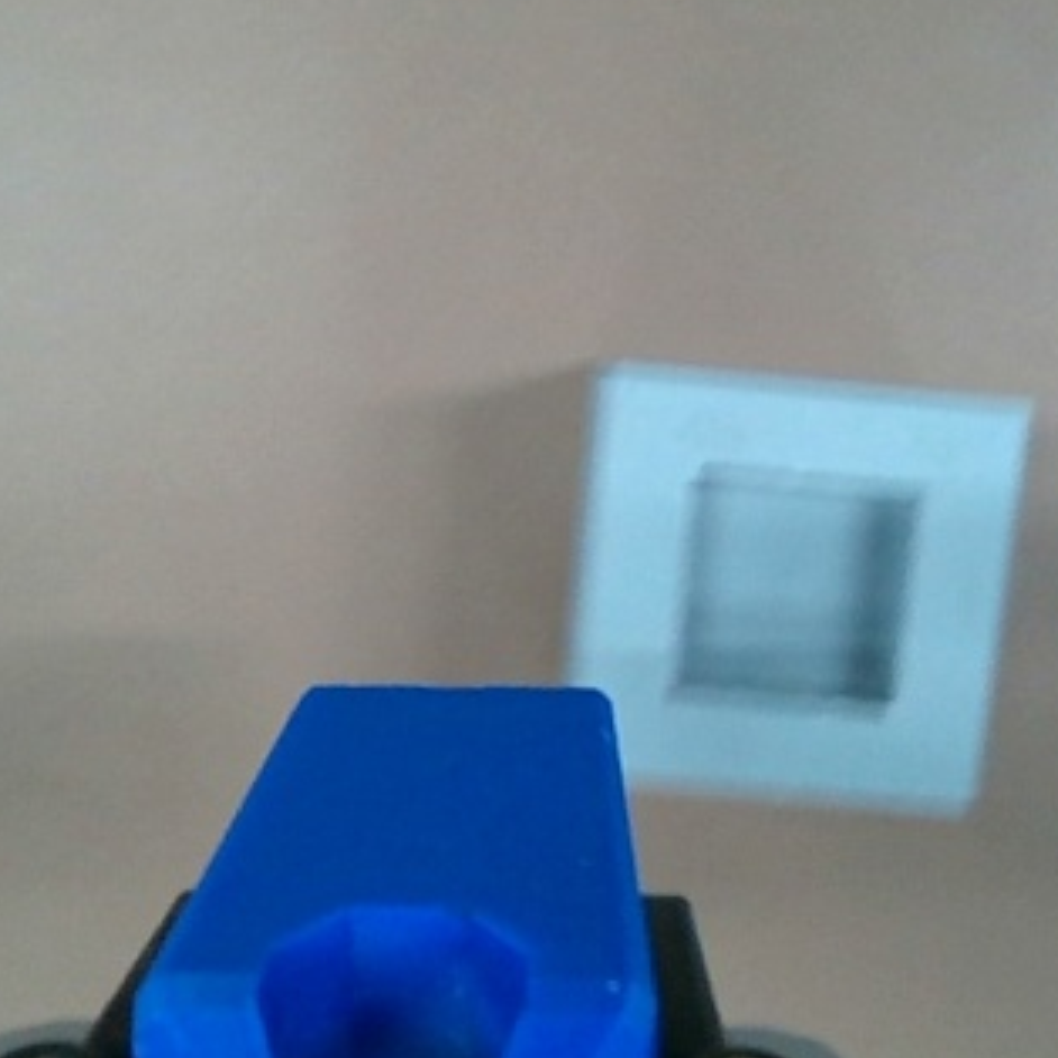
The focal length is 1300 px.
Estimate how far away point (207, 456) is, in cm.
35.4
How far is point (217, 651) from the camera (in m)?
0.360
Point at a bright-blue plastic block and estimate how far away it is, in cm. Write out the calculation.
Pixel: (399, 999)
Opposite edges: (139, 990), (651, 990)
Apparent size = 651 - 139 = 512 px
Real size ≈ 4.5 cm
Depth = focal length × real size / apparent size = 1300 × 4.5 / 512 = 11.4 cm
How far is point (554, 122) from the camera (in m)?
0.344
